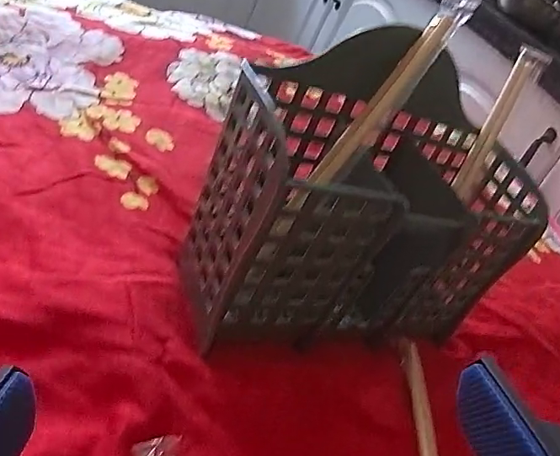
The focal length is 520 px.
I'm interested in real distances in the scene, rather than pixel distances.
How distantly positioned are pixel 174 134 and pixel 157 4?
4.413 feet

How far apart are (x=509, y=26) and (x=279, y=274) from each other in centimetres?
69.4

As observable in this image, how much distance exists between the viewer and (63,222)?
0.878ft

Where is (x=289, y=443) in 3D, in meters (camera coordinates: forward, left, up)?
(0.224, -0.005, -0.098)

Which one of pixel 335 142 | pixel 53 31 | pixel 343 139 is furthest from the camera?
pixel 53 31

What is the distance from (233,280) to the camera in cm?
22.1

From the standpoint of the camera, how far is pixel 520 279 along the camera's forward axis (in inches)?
16.30

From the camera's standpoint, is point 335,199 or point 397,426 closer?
point 335,199

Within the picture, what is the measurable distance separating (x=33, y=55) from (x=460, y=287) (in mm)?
358

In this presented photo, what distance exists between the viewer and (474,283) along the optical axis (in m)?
0.295

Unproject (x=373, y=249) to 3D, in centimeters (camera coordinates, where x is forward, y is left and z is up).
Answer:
(23.3, -4.2, -1.0)

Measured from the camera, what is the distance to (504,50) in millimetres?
747

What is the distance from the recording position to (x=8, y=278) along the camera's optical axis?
0.719ft

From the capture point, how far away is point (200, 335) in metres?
0.248

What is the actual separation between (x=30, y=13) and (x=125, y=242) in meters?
0.275

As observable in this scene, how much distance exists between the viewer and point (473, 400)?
4.25 inches

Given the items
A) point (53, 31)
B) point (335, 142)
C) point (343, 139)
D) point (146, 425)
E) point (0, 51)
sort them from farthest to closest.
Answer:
point (53, 31), point (0, 51), point (335, 142), point (343, 139), point (146, 425)

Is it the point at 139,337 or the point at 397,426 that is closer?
the point at 139,337

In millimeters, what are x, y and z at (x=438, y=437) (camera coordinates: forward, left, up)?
(264, -90, -115)

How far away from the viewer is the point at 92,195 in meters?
0.292

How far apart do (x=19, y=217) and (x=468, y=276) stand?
25.1cm

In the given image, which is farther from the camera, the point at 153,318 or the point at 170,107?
the point at 170,107

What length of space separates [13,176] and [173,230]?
0.102 metres
